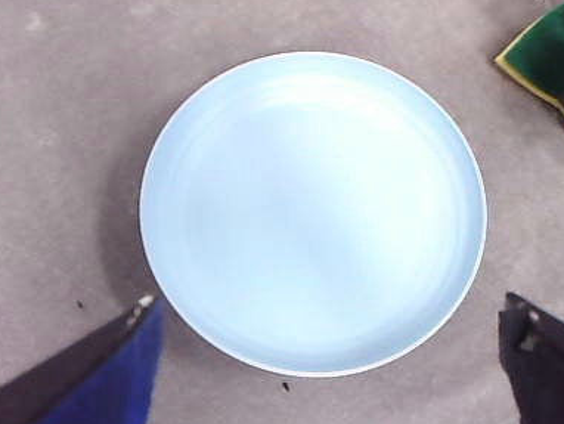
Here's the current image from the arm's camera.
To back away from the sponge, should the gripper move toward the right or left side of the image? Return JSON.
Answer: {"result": "left"}
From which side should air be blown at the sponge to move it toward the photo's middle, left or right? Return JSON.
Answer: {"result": "right"}
